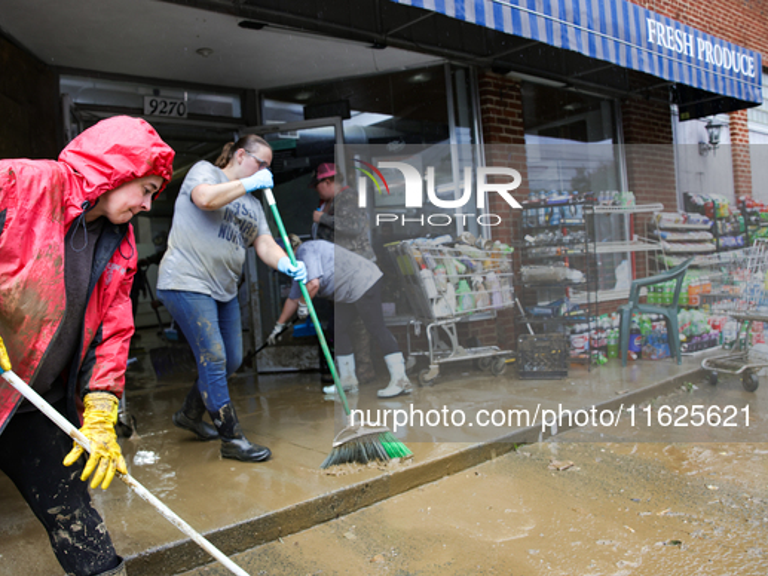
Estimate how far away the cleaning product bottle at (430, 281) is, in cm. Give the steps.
Edges: (424, 268), (432, 298)
Actual span ≈ 27.7 cm
Span in the image = √((432 - 424)² + (298 - 268)²) = 31 px
Focal length ≈ 590 px
Depth = focal length · actual span / span in the image = 590 · 27.7 / 31 = 527.2 cm
